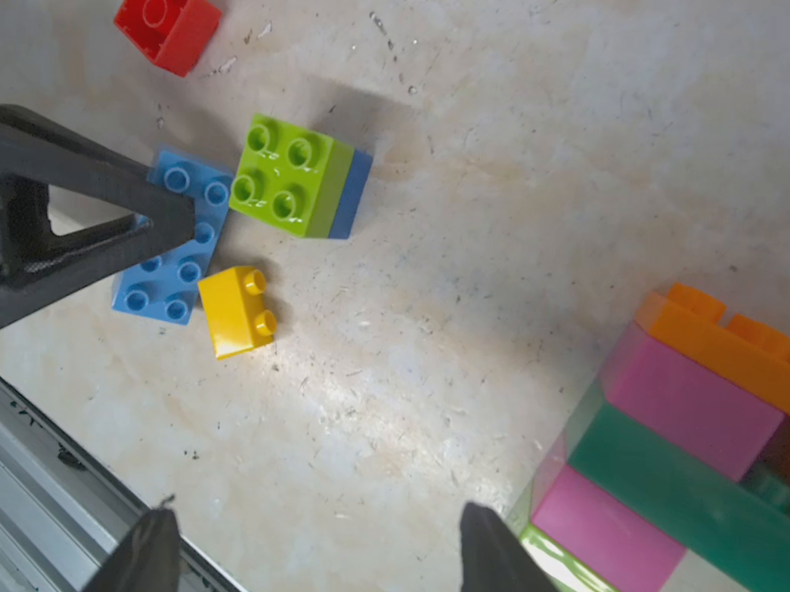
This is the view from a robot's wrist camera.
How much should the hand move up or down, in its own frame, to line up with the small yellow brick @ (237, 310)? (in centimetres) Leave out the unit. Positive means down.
3
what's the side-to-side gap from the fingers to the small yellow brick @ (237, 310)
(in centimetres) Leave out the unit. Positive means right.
-3
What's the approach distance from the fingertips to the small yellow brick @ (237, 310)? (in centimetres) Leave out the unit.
10
